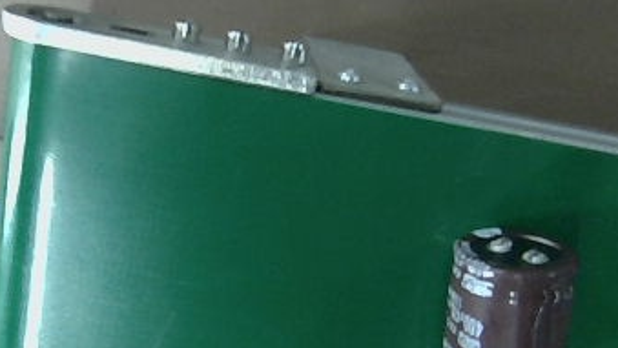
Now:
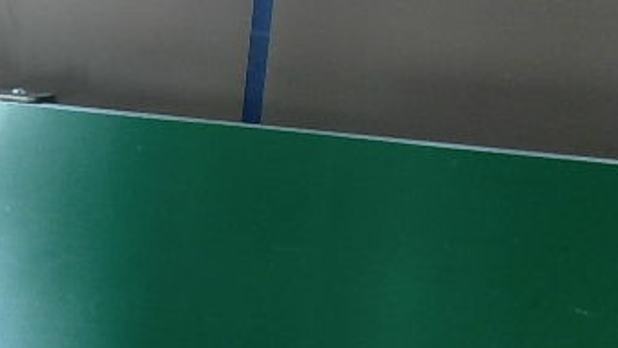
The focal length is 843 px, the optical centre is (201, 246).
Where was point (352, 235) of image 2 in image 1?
out of view
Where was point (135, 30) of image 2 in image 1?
out of view
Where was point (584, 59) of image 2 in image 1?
out of view
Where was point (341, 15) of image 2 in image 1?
out of view
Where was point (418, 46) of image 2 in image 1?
out of view
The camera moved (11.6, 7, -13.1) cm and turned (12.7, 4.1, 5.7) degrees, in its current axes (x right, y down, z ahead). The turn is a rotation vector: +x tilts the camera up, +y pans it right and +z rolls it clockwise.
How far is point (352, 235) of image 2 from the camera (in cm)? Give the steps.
Same point in image 1: out of view, so can't triangulate
Depth by eye ≈ 37.5 cm
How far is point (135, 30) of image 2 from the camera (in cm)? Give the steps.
Same point in image 1: out of view, so can't triangulate
Depth by eye ≈ 41.9 cm
